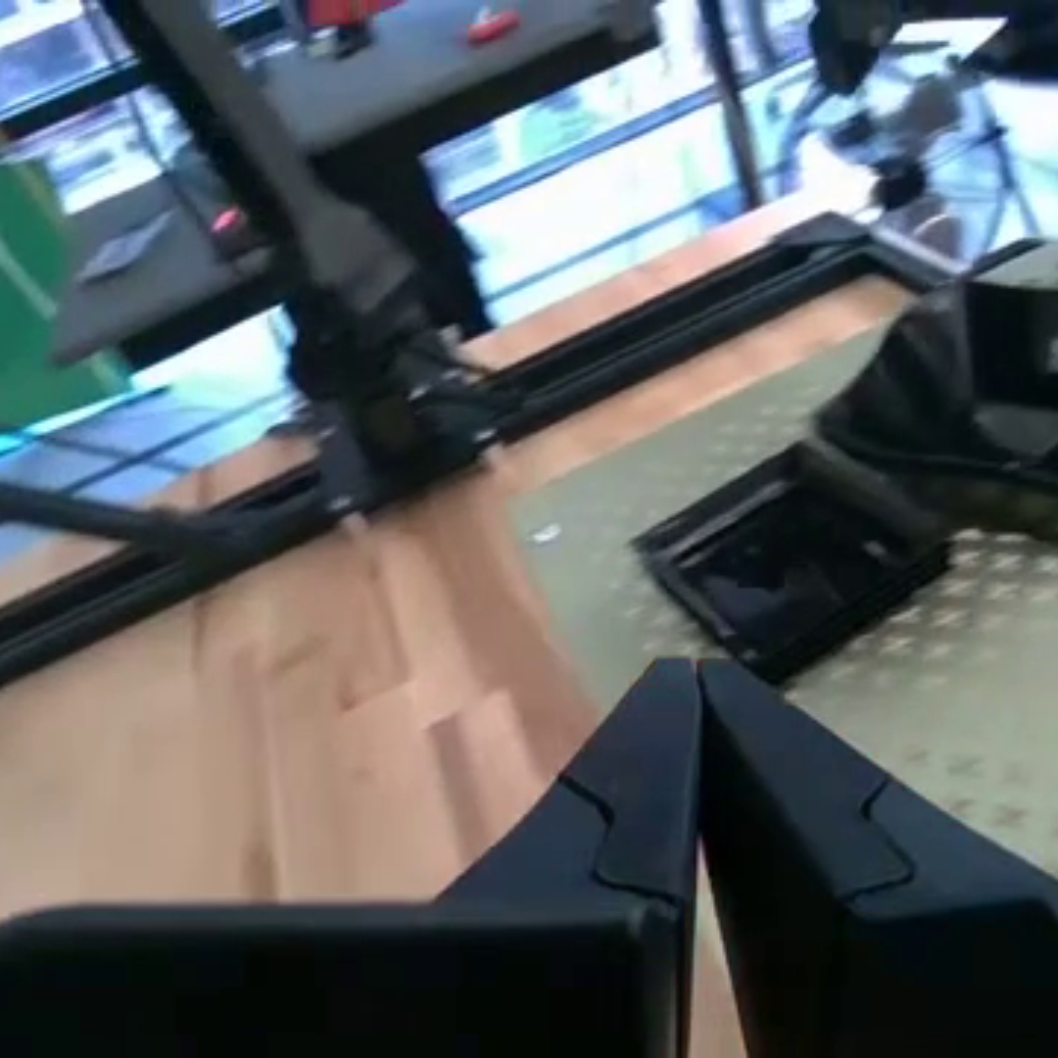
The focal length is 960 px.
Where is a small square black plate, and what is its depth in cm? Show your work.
Position in the image: (789, 559)
Edge pixels: (696, 620), (877, 499)
Apparent size = √((877 - 696)² + (620 - 499)²) = 218 px
True size ≈ 5.8 cm
Distance from the camera = focal length × true size / apparent size = 960 × 5.8 / 218 = 25.5 cm
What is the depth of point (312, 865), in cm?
45.0
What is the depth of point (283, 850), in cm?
46.2
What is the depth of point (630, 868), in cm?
6.1
